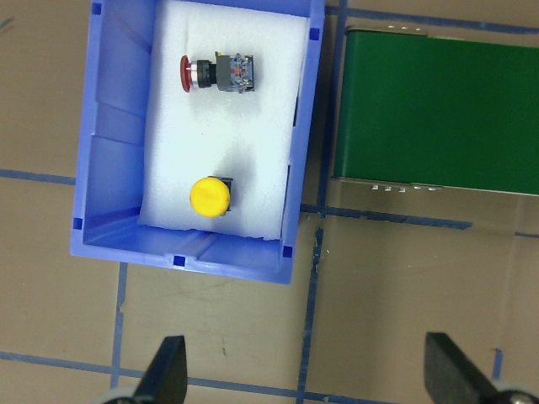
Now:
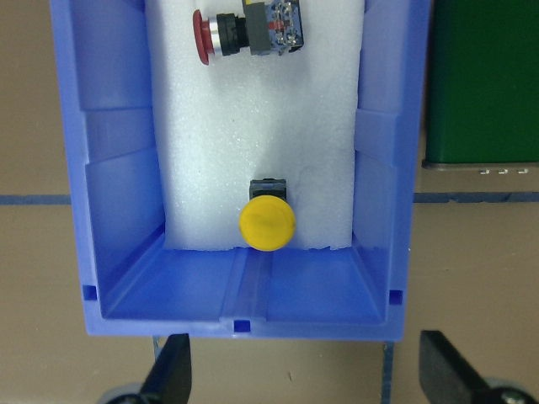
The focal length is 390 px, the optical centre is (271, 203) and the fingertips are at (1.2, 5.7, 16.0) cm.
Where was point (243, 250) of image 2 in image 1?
[198, 231]
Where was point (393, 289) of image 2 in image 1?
[286, 245]
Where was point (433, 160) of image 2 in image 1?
[338, 174]
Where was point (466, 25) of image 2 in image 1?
[361, 83]
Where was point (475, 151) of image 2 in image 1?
[366, 171]
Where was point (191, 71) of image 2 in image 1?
[176, 97]
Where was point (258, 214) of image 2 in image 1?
[204, 189]
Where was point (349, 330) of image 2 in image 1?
[254, 271]
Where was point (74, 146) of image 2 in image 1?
[86, 123]
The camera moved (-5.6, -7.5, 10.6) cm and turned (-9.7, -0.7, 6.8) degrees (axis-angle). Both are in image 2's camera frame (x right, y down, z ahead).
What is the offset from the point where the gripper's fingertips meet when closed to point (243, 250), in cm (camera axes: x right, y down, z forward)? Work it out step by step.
Same point in image 1: (198, 231)
Lens distortion: small
Corrected for the turn = (198, 231) rotated by (9.7, 0.7, -6.8) degrees = (203, 173)
Shift in y = 173 - 250 = -77 px
Pixels from centre = 173 - 203 = -30 px
Depth = (focal length * move down - pixels from centre * move ahead) / shift = (390 * (-7.5) - (-30) * 10.6) / (-77) = (-2925 - (-318)) / (-77) = -2607 / (-77) = 33.9 cm
Right of the camera = (x - centre x) * depth / focal length = (243 - 271) * 33.9 / 390 = -2.4 cm
Down from the camera = (y - centre y) * depth / focal length = (250 - 203) * 33.9 / 390 = 4.1 cm
From the fingertips = (right, down, depth) - fingertips = (-2.4, 4.1, 33.9) - (1.2, 5.7, 16.0) = (-3.6, -1.6, 17.9) cm
Between the fingers? no
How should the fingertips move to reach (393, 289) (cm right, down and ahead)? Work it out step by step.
Same point in image 1: (286, 245)
Lens distortion: small
Corrected for the turn = (286, 245) rotated by (9.7, 0.7, -6.8) degrees = (292, 177)
Shift in y = 177 - 289 = -112 px
Pixels from centre = 177 - 203 = -26 px
Depth = (focal length * move down - pixels from centre * move ahead) / shift = (390 * (-7.5) - (-26) * 10.6) / (-112) = (-2925 - (-275.6)) / (-112) = -2649.4 / (-112) = 23.7 cm
Right of the camera = (x - centre x) * depth / focal length = (393 - 271) * 23.7 / 390 = 7.4 cm
Down from the camera = (y - centre y) * depth / focal length = (289 - 203) * 23.7 / 390 = 5.2 cm
From the fingertips = (right, down, depth) - fingertips = (7.4, 5.2, 23.7) - (1.2, 5.7, 16.0) = (6.2, -0.5, 7.7) cm
Between the fingers? no
